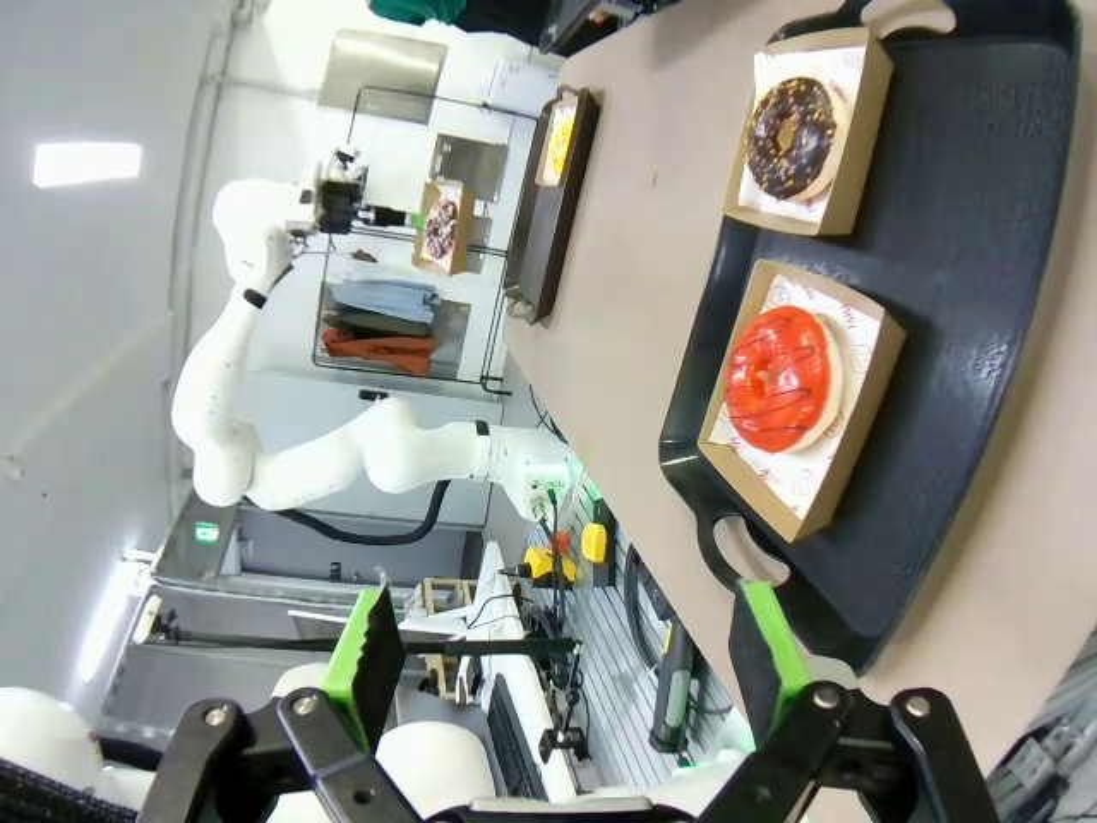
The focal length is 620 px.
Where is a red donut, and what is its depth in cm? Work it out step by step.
Position in the image: (785, 364)
Edge pixels: (777, 451), (791, 307)
Size in the image = √((791 - 777)² + (451 - 307)²) = 145 px
Actual size ≈ 8.8 cm
Distance from the camera = focal length · actual size / size in the image = 620 · 8.8 / 145 = 37.6 cm
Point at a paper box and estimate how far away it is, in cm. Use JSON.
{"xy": [794, 487], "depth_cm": 35.8}
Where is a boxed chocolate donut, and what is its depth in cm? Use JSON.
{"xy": [801, 163], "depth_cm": 35.9}
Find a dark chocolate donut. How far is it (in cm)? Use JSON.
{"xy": [794, 124], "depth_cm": 36.3}
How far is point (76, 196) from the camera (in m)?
2.10
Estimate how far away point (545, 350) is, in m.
0.97
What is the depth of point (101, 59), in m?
1.94
